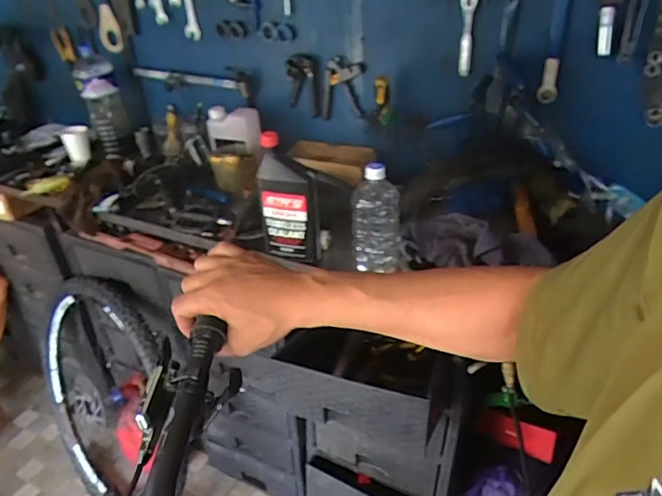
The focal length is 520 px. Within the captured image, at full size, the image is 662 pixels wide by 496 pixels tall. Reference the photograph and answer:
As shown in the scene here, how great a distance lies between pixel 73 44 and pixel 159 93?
0.330 m

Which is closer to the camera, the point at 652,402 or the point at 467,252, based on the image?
the point at 652,402

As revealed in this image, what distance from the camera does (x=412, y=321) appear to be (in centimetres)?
47.1

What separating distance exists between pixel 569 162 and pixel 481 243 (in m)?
0.351

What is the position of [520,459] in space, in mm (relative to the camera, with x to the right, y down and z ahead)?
(457, 511, 1246)

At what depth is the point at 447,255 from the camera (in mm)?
843

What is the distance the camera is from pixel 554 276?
39.4 centimetres

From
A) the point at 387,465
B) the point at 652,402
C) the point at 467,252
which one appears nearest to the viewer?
the point at 652,402

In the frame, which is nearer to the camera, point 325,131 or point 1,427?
point 325,131

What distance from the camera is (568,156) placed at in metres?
1.011

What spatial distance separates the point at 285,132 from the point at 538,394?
1.071 meters

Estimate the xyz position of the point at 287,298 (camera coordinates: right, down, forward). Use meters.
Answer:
(-0.041, 0.047, 0.487)

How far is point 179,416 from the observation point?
17.15 inches

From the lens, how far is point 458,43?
3.399 feet

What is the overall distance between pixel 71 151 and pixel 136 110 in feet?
0.710

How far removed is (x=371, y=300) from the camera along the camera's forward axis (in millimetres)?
479

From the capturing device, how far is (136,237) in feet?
4.169

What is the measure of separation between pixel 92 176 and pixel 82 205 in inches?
2.88

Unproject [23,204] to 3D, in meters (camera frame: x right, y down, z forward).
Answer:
(-0.819, -0.116, 1.376)

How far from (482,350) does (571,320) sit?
144 mm

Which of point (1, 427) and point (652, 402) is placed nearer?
point (652, 402)

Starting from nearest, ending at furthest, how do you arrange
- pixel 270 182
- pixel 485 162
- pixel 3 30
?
pixel 270 182
pixel 485 162
pixel 3 30

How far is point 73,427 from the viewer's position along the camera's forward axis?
5.357 ft
